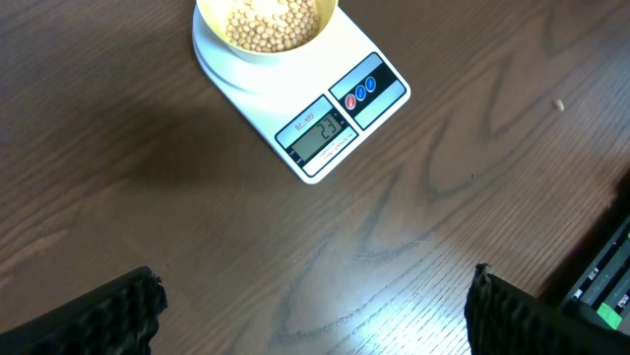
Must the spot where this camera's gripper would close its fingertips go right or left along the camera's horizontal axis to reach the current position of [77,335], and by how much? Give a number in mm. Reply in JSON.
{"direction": "left", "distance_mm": 48}

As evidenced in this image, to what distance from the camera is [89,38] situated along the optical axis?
33.2 centimetres

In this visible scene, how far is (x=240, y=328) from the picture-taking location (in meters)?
0.30

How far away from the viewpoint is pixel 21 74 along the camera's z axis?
321 mm

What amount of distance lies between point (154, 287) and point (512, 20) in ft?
1.52

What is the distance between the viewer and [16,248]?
29.6 centimetres

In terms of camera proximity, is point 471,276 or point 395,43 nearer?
point 471,276

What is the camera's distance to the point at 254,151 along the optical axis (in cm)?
33.0

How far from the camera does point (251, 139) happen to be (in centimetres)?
33.2

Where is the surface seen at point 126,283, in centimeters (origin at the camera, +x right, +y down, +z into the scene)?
(-4.8, 2.7, 8.1)

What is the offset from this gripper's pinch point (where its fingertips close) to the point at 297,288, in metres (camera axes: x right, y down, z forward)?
(-0.018, 0.075, 0.219)

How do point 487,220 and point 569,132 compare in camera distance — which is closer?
point 487,220

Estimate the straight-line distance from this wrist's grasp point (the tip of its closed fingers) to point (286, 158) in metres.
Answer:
0.23

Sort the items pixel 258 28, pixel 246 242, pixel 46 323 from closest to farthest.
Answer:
pixel 46 323
pixel 258 28
pixel 246 242

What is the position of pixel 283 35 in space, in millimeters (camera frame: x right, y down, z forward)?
(-30, -130, 294)

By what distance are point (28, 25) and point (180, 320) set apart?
0.34 m

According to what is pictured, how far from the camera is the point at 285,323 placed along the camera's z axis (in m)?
0.31

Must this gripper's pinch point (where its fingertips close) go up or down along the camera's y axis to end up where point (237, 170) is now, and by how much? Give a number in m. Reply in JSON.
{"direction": "up", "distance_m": 0.041}

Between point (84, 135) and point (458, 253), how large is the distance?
400 mm

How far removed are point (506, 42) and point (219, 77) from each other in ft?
1.09

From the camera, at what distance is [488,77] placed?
368 millimetres

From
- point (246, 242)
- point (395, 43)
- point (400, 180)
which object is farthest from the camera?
point (395, 43)

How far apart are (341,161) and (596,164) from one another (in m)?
0.30

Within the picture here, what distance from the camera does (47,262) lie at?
0.30 m

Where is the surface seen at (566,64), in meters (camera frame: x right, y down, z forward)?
(0.300, -0.136, 0.381)

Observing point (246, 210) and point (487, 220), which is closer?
point (246, 210)

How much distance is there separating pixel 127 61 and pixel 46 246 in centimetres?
19.7
